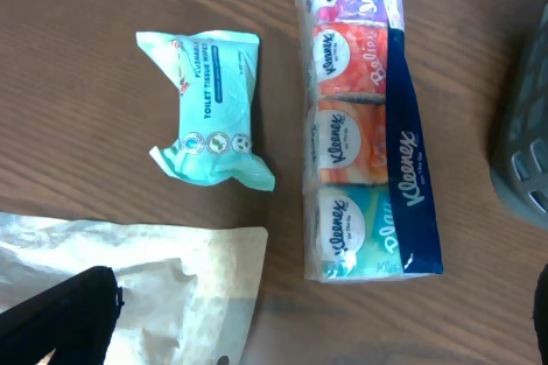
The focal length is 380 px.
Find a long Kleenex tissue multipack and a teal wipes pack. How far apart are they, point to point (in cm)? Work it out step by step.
Long Kleenex tissue multipack: pixel (371, 224), depth ≈ 20.9 cm
Teal wipes pack: pixel (208, 61), depth ≈ 24.9 cm
Gap across the image ≈ 14.1 cm
Depth gap = 24.9 − 20.9 = 4.0 cm
Total distance = √(gap across the image² + depth gap²) = √(14.1² + 4.0²) = 14.7 cm
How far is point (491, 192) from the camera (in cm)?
28.4
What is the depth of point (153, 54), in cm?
25.7
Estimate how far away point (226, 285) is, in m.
0.231
